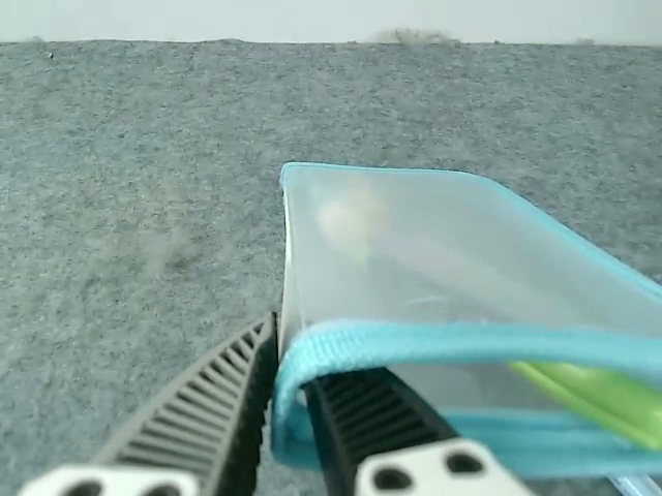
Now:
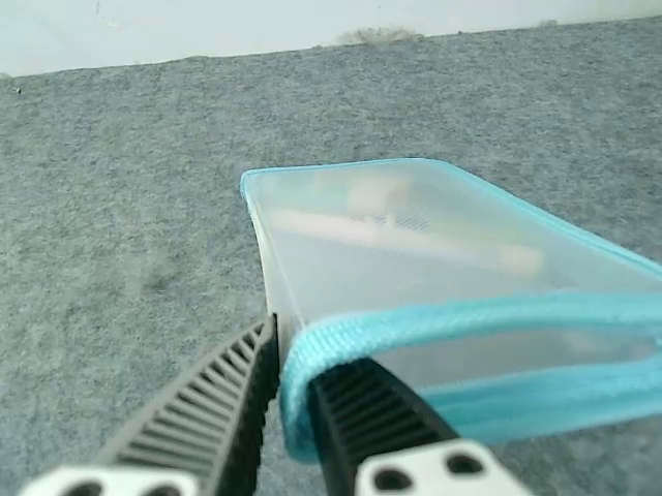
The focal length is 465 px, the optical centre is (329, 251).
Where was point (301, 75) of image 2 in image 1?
[334, 69]
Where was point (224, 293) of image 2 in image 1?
[244, 279]
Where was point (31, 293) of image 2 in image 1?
[52, 260]
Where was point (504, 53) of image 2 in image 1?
[538, 67]
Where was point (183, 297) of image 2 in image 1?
[203, 278]
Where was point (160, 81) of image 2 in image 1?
[193, 60]
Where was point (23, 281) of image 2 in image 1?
[44, 247]
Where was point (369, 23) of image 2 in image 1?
[408, 23]
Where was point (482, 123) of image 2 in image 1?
[512, 136]
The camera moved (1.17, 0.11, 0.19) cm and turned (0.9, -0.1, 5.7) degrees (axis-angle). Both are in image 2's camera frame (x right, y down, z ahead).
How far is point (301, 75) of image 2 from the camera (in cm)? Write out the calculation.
In image 1: (334, 69)
Lens distortion: small
With the camera's turn undone = (334, 69) rotated by (-0.9, 0.1, -5.7) degrees = (317, 78)
Disparity in x = 317 - 301 = 16 px
Pixels from centre = 317 - 329 = -12 px
Depth = (focal length * move right - pixels from centre * move ahead) / disparity = (465 * 1.17 - (-12) * 0.19) / 16 = (544.05 - (-2.28)) / 16 = 546.33 / 16 = 34.1 cm
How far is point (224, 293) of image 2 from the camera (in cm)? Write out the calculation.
In image 1: (244, 279)
Lens distortion: small
With the camera's turn undone = (244, 279) rotated by (-0.9, 0.1, -5.7) degrees = (248, 295)
Disparity in x = 248 - 224 = 24 px
Pixels from centre = 248 - 329 = -81 px
Depth = (focal length * move right - pixels from centre * move ahead) / disparity = (465 * 1.17 - (-81) * 0.19) / 24 = (544.05 - (-15.39)) / 24 = 559.44 / 24 = 23.3 cm
